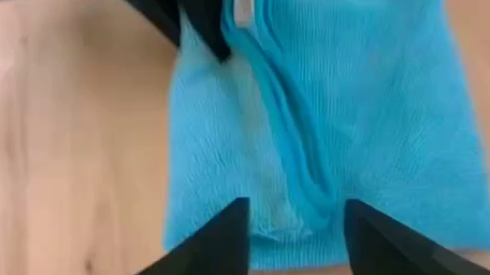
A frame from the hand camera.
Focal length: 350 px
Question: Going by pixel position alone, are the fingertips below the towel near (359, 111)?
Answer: yes

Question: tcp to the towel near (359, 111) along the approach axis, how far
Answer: 2 inches

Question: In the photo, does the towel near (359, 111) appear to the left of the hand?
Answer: no

